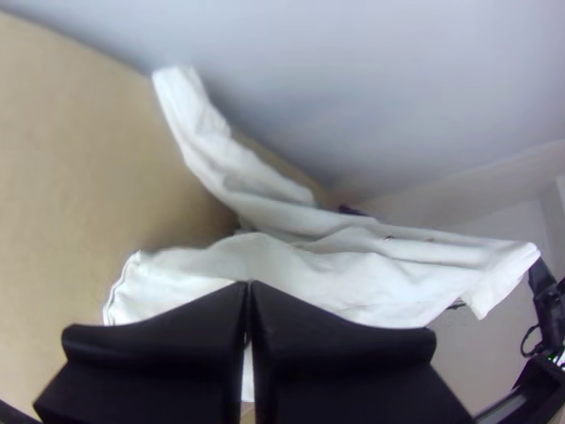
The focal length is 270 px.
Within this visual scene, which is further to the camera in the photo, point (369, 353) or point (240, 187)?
point (240, 187)

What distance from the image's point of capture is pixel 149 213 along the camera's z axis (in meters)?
0.268

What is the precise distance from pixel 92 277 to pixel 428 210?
5.147 feet

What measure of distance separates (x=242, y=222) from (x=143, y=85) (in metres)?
0.242

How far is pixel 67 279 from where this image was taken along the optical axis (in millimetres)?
173

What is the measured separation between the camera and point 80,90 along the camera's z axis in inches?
8.54

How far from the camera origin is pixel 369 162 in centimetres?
84.7

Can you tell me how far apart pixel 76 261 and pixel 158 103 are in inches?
9.13

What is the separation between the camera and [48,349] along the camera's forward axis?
0.136m

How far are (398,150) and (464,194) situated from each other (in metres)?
0.728

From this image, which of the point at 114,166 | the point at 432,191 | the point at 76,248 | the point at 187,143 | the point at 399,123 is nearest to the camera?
the point at 76,248

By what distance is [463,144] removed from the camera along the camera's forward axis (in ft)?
2.462

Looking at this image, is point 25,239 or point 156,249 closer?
point 25,239

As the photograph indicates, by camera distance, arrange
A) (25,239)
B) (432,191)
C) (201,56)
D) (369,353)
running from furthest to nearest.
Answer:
(432,191), (201,56), (25,239), (369,353)

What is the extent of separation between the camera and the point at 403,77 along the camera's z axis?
19.47 inches

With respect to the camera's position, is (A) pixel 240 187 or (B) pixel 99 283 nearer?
(B) pixel 99 283

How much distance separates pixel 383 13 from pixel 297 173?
395 millimetres

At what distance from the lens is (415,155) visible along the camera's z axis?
82.0cm

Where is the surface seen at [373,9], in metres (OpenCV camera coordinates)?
(0.166, -0.336, 0.343)

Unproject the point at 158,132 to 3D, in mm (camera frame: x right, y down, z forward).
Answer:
(-153, -102, 306)

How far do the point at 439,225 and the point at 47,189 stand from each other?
83.00 inches

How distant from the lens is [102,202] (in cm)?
22.2

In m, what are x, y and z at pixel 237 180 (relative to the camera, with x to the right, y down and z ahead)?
(-0.058, -0.040, 0.347)
